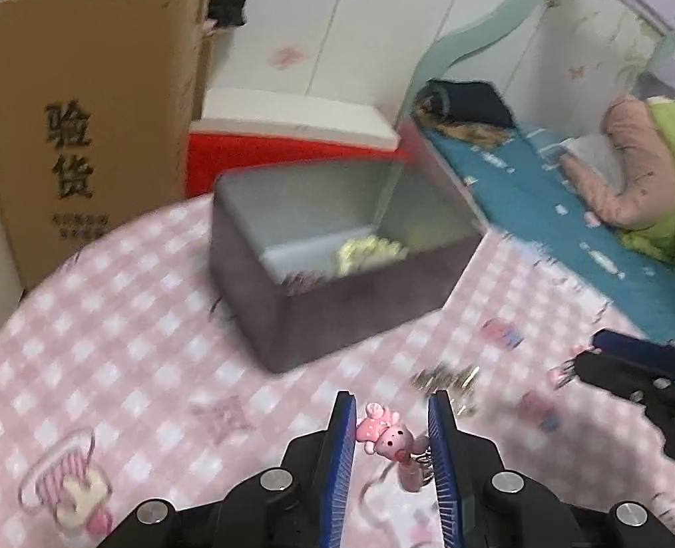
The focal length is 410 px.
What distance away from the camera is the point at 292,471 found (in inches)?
3.27

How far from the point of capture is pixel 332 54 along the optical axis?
4.455 feet

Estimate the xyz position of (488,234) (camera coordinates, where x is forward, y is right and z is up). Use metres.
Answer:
(0.381, 0.145, 0.040)

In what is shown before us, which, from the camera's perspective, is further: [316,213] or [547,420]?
[316,213]

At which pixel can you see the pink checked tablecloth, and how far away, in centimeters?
(128, 388), 18.9 centimeters

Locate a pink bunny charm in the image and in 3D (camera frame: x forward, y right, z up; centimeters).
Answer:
(385, 433), at (12.4, 1.4, -5.1)

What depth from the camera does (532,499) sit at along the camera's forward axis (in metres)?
0.065

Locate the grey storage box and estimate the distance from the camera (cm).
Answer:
[327,261], 29.5 cm

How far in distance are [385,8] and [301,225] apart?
134.2 centimetres

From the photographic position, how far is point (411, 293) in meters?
0.240

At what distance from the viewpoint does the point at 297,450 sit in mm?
92

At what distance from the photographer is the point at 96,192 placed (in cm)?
77.0

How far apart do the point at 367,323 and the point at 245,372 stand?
2.92 inches

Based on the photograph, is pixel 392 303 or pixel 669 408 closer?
pixel 669 408

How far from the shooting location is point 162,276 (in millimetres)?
249

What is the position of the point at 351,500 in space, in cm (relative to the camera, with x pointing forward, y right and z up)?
(17.4, 0.4, -10.6)

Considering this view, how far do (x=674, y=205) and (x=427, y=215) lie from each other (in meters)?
1.350

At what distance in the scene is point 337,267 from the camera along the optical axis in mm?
290

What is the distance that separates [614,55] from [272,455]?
2.123m

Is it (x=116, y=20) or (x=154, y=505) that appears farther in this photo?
(x=116, y=20)
